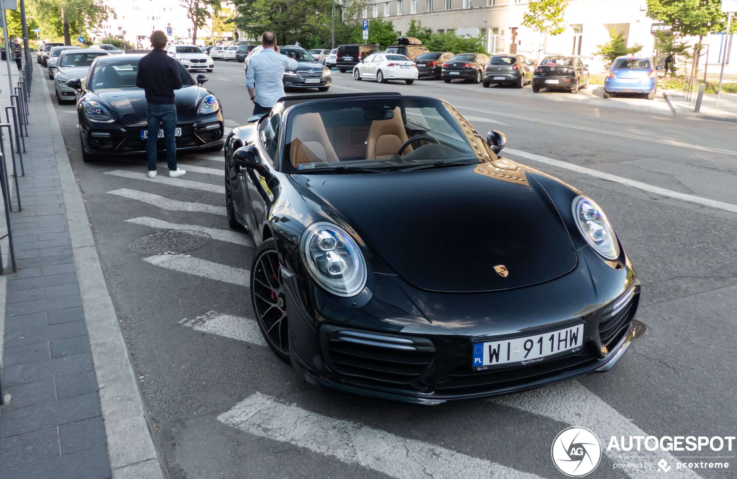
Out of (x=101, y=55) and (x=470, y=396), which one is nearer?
(x=470, y=396)

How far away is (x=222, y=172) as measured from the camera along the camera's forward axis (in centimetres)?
850

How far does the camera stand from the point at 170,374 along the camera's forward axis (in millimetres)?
3326

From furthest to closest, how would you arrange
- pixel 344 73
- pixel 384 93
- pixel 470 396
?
pixel 344 73 → pixel 384 93 → pixel 470 396

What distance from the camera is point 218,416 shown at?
9.62ft

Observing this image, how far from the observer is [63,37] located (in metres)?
75.1

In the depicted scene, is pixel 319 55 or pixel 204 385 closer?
pixel 204 385

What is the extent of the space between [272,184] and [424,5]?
55759 mm

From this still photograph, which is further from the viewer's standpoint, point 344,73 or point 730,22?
point 344,73

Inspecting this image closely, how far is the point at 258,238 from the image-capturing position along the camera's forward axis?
412cm

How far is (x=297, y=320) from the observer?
281 centimetres

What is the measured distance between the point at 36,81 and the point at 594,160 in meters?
25.4

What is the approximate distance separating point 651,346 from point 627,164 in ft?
20.6

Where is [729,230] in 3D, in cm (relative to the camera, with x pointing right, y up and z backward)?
(340, 8, -575)

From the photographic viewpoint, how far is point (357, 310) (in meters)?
2.62

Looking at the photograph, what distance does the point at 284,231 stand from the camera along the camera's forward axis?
10.2 ft

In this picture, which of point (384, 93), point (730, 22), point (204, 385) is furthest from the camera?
point (730, 22)

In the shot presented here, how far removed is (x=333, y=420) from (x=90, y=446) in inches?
41.7

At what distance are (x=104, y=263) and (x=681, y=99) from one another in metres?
22.0

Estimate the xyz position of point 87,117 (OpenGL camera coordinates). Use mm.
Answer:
(-3928, 1703, -8516)

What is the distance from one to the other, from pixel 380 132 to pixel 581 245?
1.69 metres

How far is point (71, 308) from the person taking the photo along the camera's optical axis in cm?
400

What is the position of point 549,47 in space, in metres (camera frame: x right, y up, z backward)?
(12.67, 13.42, -42.50)
